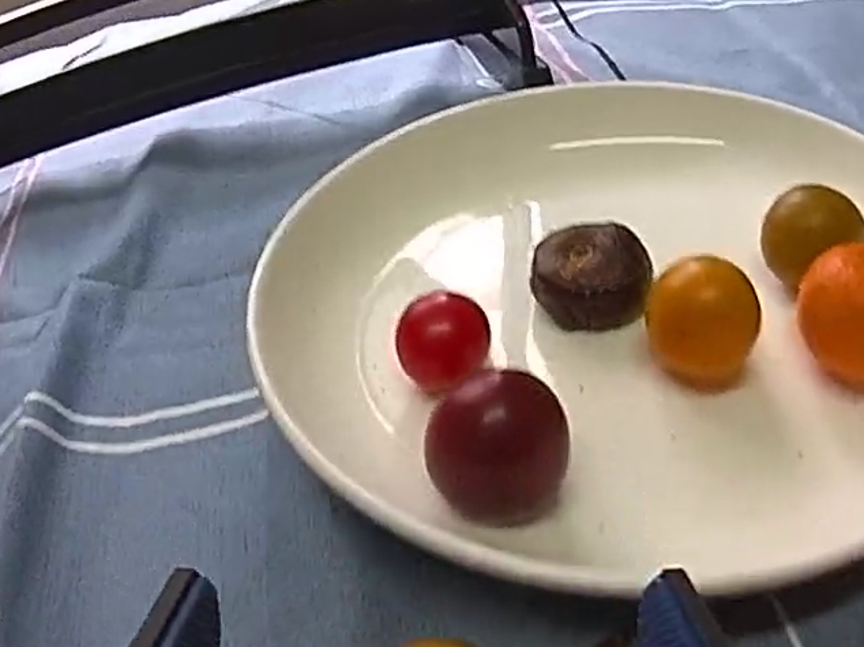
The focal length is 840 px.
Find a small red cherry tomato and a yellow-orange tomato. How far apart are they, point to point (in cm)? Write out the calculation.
Small red cherry tomato: at (442, 334), depth: about 25.2 cm
Yellow-orange tomato: at (699, 315), depth: about 23.8 cm
Difference in the image plane: about 7.6 cm
Depth difference = 25.2 - 23.8 = 1.4 cm
Straight-line distance = sqrt(difference in the image plane^2 + depth difference^2) = sqrt(7.6^2 + 1.4^2) = 7.7 cm
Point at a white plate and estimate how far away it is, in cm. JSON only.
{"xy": [776, 481], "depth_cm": 22.3}
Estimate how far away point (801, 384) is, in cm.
24.8
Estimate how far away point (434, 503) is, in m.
0.224
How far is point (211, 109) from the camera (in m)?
0.468
